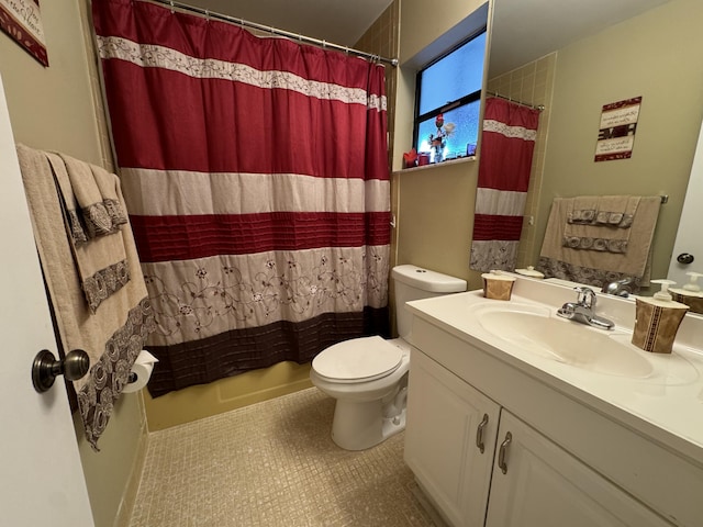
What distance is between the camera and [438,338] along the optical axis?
964 mm

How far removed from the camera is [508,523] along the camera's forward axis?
30.1 inches

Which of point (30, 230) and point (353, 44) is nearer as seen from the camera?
point (30, 230)

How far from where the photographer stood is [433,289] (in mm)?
1428

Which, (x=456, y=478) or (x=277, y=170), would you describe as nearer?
(x=456, y=478)

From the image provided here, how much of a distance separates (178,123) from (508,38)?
148 cm

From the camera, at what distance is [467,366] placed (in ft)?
2.81

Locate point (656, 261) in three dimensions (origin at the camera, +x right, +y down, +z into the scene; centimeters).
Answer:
(94, -1, 87)

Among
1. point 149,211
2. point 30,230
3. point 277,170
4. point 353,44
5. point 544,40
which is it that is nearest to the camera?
point 30,230

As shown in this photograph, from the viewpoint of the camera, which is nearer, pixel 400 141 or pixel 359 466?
pixel 359 466

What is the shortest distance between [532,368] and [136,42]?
1889mm

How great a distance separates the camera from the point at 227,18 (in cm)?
135

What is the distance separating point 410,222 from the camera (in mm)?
1771

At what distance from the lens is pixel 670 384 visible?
608 mm

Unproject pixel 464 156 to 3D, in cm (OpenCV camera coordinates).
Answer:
(55, -53, 138)

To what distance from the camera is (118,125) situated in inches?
48.1

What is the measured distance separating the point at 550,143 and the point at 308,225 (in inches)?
46.8

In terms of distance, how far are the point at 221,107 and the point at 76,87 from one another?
0.53 metres

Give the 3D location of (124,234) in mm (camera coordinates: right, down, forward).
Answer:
(-827, -106, 1026)

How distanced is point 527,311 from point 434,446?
60cm

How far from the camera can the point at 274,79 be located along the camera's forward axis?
147 centimetres

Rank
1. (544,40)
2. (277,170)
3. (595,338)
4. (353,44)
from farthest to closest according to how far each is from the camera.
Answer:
(353,44) > (277,170) > (544,40) > (595,338)

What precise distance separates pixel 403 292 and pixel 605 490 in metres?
1.15
